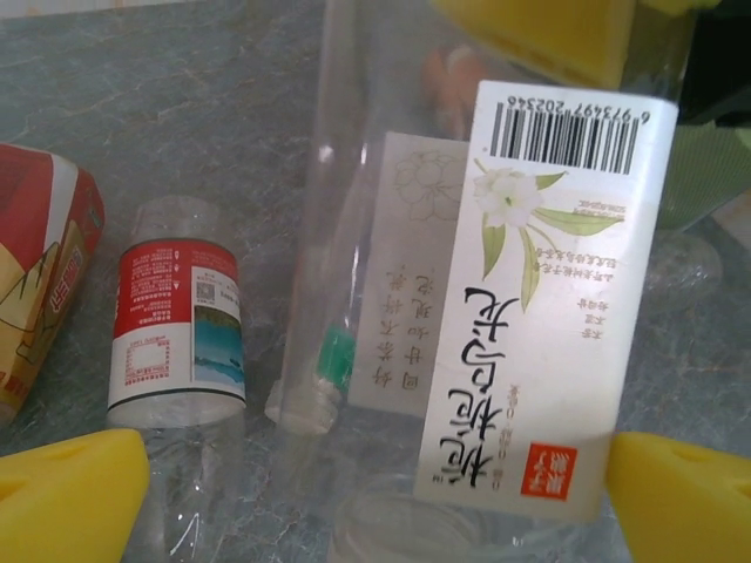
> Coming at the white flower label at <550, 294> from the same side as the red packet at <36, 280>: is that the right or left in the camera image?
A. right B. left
B
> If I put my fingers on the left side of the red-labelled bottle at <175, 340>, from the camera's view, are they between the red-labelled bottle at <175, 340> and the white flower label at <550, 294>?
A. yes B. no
B
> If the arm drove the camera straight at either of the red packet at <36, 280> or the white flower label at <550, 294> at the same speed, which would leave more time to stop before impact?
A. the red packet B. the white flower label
A
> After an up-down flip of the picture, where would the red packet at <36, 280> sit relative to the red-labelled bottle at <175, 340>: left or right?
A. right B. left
B
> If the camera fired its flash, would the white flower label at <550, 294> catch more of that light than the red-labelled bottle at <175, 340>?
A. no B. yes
B
